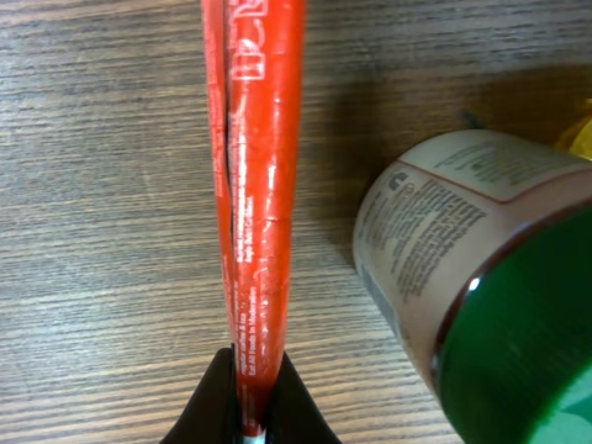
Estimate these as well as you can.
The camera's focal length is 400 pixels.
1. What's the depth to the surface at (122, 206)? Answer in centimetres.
12.1
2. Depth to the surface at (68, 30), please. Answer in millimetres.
100
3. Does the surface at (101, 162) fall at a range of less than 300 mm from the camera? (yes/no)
yes
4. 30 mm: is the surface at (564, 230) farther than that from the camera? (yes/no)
yes
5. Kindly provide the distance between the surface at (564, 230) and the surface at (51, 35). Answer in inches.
4.9
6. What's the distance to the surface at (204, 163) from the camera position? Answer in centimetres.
12.1
